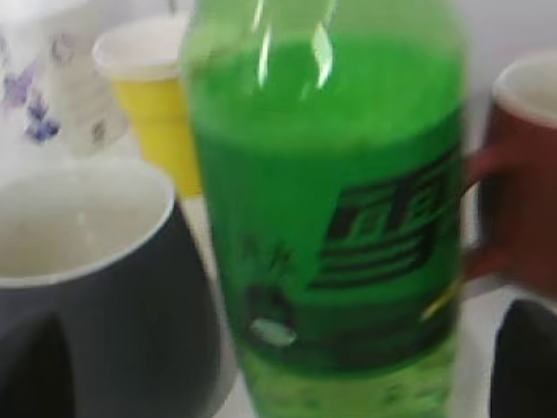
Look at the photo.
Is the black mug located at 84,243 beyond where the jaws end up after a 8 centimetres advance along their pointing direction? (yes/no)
Yes
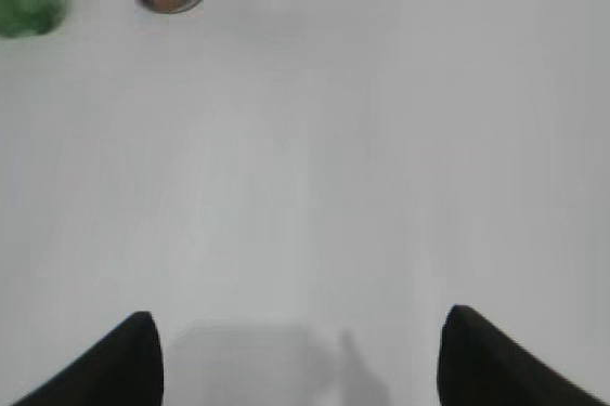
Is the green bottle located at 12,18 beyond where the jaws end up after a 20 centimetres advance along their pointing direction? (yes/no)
Yes
